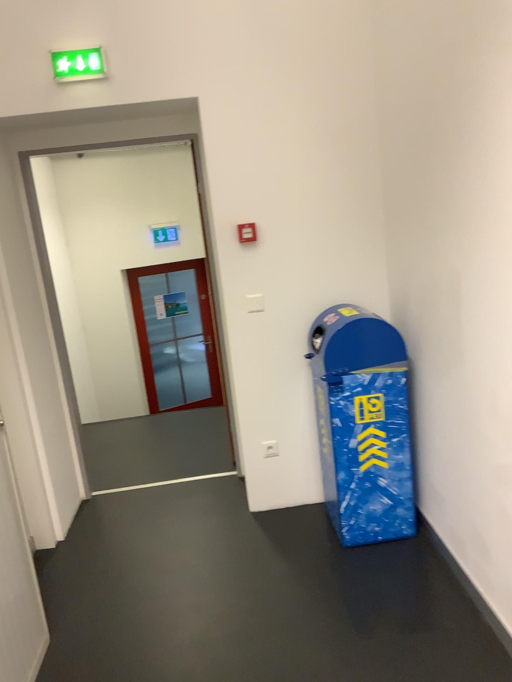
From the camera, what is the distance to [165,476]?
356cm

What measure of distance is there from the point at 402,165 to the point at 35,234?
75.0 inches

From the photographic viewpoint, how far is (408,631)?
2.11m

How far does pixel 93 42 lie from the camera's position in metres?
2.51

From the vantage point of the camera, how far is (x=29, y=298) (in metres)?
2.88

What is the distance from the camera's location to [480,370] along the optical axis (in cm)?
195

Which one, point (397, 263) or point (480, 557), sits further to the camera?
point (397, 263)

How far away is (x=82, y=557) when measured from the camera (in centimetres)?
279

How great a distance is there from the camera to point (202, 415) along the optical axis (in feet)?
15.3

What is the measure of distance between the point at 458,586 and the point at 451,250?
1.36 meters

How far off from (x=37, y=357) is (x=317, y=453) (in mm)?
1543

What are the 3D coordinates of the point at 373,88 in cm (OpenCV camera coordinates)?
(55, -114, 262)

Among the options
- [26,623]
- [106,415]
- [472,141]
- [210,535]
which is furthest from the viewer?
[106,415]

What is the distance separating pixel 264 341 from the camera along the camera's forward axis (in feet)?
9.39

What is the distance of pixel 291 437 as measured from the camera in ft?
9.77

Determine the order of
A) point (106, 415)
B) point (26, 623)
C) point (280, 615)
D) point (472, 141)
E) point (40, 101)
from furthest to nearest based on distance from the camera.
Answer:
point (106, 415)
point (40, 101)
point (280, 615)
point (26, 623)
point (472, 141)

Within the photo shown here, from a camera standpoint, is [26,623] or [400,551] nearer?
[26,623]

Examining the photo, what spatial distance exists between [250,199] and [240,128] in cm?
33

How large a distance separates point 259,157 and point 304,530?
6.04 ft

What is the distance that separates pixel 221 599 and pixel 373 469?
2.85 feet

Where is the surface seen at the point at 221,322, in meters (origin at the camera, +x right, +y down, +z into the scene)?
(-0.17, -0.06, 2.85)

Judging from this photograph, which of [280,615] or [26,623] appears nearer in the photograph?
[26,623]

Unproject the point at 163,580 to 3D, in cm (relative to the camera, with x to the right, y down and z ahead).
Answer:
(-41, 111, 255)
